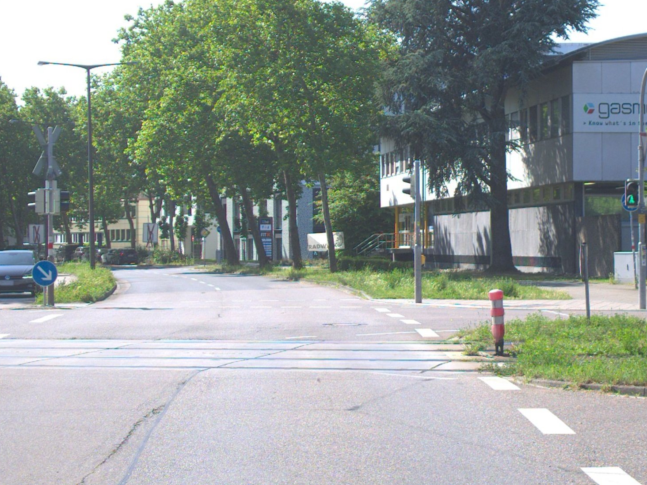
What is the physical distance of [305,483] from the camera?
30.6 ft

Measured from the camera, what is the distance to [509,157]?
194 ft

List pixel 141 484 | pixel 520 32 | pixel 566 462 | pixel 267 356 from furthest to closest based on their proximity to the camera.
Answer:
pixel 520 32 → pixel 267 356 → pixel 566 462 → pixel 141 484

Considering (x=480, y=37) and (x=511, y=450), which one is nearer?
(x=511, y=450)

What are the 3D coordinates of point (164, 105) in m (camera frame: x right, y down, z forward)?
(-8.25, -7.07, 78.67)

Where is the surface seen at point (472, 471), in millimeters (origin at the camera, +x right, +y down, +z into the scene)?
(969, 1484, 9868)

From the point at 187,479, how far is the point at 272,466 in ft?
2.08

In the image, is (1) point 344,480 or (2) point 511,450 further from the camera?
(2) point 511,450

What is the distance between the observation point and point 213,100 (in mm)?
66352

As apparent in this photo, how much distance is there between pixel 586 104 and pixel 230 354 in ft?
137

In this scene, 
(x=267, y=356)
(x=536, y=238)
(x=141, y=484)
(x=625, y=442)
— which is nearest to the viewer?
(x=141, y=484)

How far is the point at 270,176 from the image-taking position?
3058 inches

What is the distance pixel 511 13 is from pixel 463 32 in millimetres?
2898

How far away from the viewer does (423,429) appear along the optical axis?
1180 cm

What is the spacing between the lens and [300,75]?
53917 mm

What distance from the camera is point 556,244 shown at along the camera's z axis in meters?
65.4

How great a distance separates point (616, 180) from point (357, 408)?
1882 inches

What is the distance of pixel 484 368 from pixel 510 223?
44.8 m

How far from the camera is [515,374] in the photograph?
16.0 meters

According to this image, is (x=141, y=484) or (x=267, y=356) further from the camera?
(x=267, y=356)

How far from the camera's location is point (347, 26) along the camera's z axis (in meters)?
54.9

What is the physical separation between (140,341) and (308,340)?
2556 millimetres

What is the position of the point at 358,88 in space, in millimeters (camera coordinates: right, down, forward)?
(1333, -5892, 58220)
